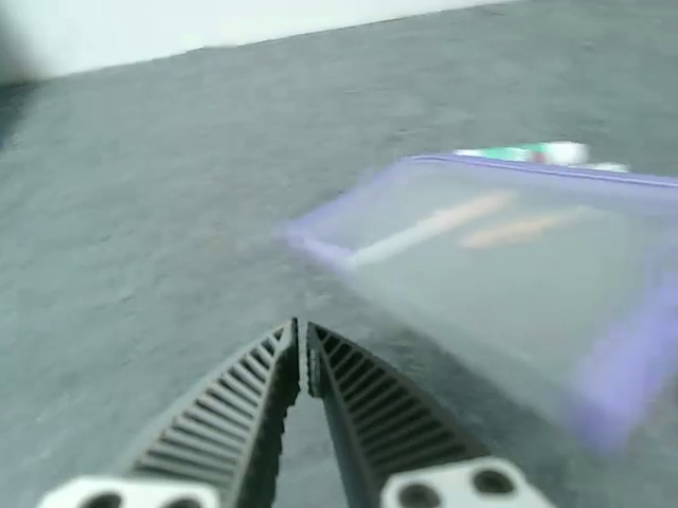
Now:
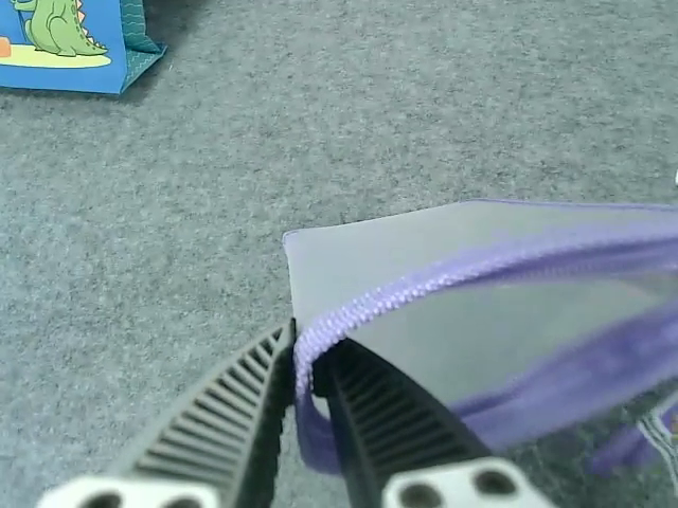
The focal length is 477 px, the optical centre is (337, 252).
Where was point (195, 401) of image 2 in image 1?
on the gripper
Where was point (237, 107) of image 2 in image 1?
[72, 185]
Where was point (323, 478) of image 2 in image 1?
out of view
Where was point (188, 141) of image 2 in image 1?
[23, 228]
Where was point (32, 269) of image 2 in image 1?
out of view
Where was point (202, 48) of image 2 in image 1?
[26, 136]
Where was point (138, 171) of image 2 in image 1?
out of view
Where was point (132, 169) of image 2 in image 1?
out of view
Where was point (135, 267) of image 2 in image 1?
out of view
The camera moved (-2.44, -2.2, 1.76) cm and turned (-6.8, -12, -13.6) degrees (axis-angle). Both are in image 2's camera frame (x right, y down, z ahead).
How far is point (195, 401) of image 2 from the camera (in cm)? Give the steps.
Match in image 1: it moves with the camera, so can't triangulate
Estimated depth ≈ 9.6 cm
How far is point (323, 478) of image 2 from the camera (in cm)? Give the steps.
Match in image 1: out of view, so can't triangulate
Estimated depth ≈ 24.3 cm
